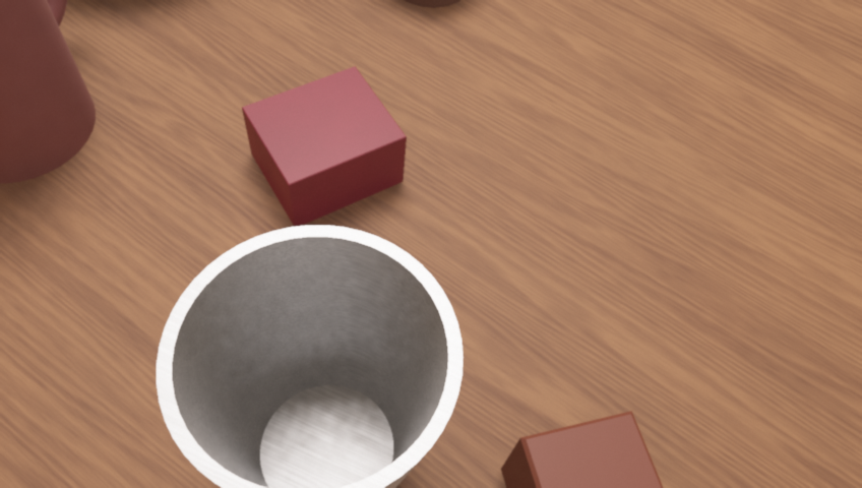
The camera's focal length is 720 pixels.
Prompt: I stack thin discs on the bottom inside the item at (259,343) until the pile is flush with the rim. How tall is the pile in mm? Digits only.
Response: 87

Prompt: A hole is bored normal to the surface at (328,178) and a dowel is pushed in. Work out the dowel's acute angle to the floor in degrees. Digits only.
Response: 0

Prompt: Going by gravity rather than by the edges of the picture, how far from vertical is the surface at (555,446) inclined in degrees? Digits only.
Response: 90

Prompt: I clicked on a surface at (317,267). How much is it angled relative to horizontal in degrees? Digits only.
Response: 83

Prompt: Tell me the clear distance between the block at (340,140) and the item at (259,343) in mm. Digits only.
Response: 69

